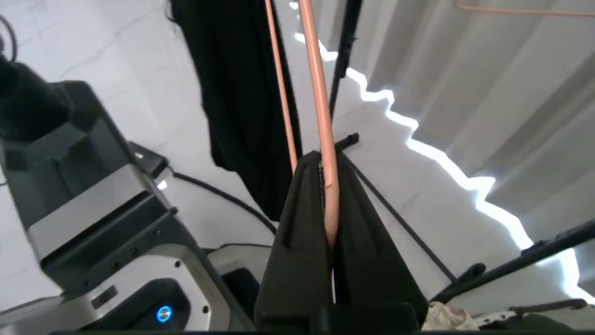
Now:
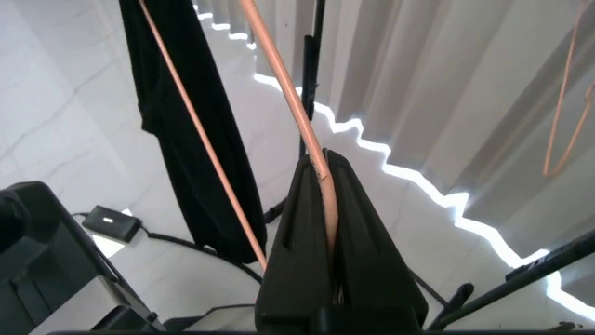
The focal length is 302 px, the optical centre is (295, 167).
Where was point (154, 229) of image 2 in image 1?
[179, 170]
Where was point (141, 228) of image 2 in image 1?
[167, 167]
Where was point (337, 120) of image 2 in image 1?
[368, 89]
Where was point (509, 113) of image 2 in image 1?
[554, 92]
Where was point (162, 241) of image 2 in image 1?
[185, 181]
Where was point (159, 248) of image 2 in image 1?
[182, 188]
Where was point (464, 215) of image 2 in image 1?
[486, 199]
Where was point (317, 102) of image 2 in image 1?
[351, 68]
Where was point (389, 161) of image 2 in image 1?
[414, 136]
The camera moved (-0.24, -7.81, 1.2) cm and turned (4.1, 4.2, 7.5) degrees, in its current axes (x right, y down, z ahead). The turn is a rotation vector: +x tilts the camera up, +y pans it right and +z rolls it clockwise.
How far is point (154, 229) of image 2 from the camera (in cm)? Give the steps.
In image 1: (179, 170)
Lens distortion: small
Without the rotation = (179, 170) rotated by (-4.1, -4.2, -7.5) degrees = (155, 209)
Shift in y = 209 - 229 = -20 px
Pixels from centre = 209 - 167 = 42 px
Depth = (focal length * move down - pixels from centre * move ahead) / shift = (302 * (-7.81) - 42 * 1.2) / (-20) = (-2358.62 - 50.4) / (-20) = -2409.02 / (-20) = 120.5 cm
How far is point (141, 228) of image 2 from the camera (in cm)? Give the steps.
In image 1: (167, 167)
Lens distortion: small
Without the rotation = (167, 167) rotated by (-4.1, -4.2, -7.5) degrees = (142, 208)
Shift in y = 208 - 228 = -20 px
Pixels from centre = 208 - 167 = 41 px
Depth = (focal length * move down - pixels from centre * move ahead) / shift = (302 * (-7.81) - 41 * 1.2) / (-20) = (-2358.62 - 49.2) / (-20) = -2407.82 / (-20) = 120.4 cm
